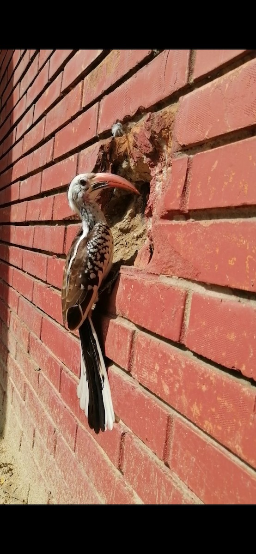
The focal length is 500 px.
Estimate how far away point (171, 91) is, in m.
0.608
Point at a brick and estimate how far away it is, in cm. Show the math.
Position in the image: (75, 407)
Opposite edges: (61, 373), (118, 466)
Span in pixels = sqrt((118 - 61)**2 + (466 - 373)**2) = 109 px
Real span ~ 17.4 cm
Depth = focal length * real span / span in pixels = 500 * 17.4 / 109 = 79.8 cm
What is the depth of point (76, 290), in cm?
73.0
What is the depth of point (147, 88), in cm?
65.6
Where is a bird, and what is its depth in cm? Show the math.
Position in the image: (86, 290)
Opposite edges: (90, 175), (90, 427)
Span in pixels = 427 - 175 = 252 px
Real span ~ 37.0 cm
Depth = focal length * real span / span in pixels = 500 * 37.0 / 252 = 73.4 cm
